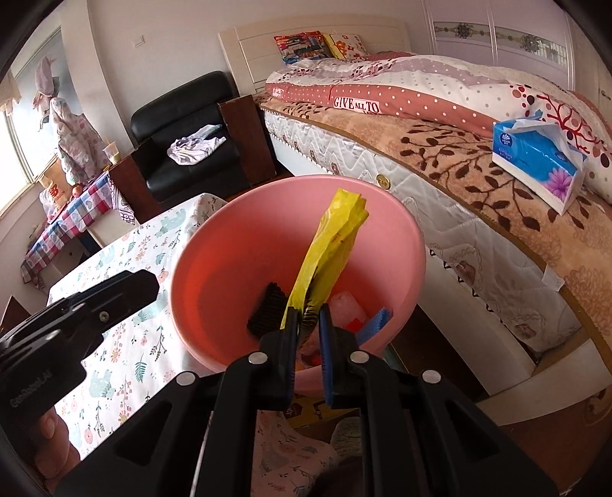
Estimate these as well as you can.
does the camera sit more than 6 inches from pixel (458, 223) yes
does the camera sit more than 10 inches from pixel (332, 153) yes
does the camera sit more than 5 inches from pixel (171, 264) yes
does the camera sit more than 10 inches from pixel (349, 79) yes
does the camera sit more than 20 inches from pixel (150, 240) no
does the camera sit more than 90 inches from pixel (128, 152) no
